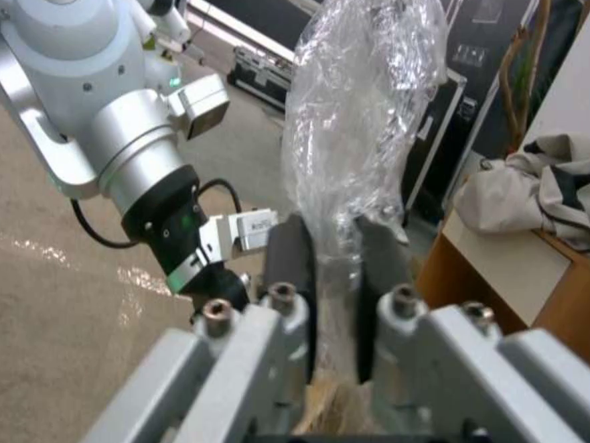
Prompt: What is the distance between the camera and the spot at pixel (255, 118)?
Response: roughly 254.0 cm

Prompt: depth of the spot at pixel (96, 107)
Response: roughly 24.5 cm

Prompt: please estimate depth for the spot at pixel (580, 48)
Response: roughly 133.5 cm

Prompt: Please tell me the depth of the spot at pixel (403, 80) as seen from the camera.
Response: roughly 11.4 cm

Prompt: Is the spot at pixel (458, 220) out past 50 cm from the camera? Reply YES or NO.
Response: YES

Prompt: Who's closer to the camera, the spot at pixel (418, 162) or the spot at pixel (360, 175)?
Response: the spot at pixel (360, 175)

Prompt: In three-dimensional space, how far apart are the spot at pixel (418, 162) and the spot at pixel (580, 48)?
Response: roughly 83.7 cm

